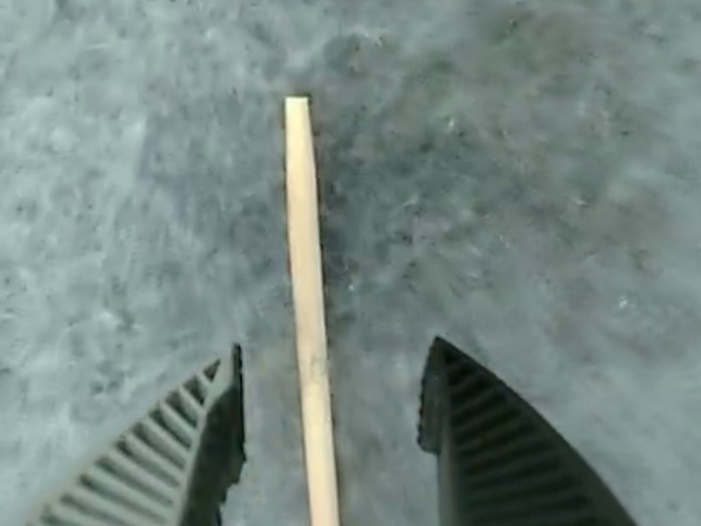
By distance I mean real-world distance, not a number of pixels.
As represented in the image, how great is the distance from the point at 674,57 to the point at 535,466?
0.291 feet

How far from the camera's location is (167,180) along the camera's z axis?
0.441ft

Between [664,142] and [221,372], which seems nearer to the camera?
[221,372]

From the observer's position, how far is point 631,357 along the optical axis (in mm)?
158

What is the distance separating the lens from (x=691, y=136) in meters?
0.15

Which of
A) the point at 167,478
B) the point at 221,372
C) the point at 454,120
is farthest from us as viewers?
the point at 454,120

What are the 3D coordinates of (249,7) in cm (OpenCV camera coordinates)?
(-1.7, -4.4, 13.0)

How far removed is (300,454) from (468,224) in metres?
0.06

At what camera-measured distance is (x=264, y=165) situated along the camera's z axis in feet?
0.45

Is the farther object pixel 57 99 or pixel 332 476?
pixel 332 476

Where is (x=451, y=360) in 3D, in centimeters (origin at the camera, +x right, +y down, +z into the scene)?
(1.6, 1.5, 12.0)

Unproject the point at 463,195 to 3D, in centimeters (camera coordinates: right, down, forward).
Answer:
(2.1, -1.3, 14.4)

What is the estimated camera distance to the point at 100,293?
0.449 ft

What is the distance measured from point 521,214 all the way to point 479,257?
11 millimetres

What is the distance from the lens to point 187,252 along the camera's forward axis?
0.14m

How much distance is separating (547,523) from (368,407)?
0.223 feet

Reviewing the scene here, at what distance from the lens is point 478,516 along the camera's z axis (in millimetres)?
86

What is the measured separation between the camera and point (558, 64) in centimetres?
14.1

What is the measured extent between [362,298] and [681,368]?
0.07 m

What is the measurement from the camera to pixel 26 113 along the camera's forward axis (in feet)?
0.42

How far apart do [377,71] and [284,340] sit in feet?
0.17

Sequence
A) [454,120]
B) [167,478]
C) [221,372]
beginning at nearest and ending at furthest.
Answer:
1. [167,478]
2. [221,372]
3. [454,120]
